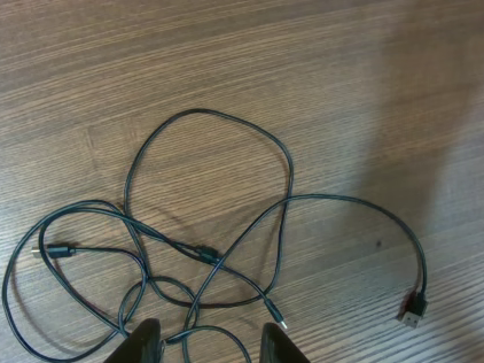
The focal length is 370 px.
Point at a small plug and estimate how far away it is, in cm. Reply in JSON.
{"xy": [416, 304], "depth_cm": 35.9}
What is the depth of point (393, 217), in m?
0.361
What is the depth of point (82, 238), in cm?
30.6
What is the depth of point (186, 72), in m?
0.323
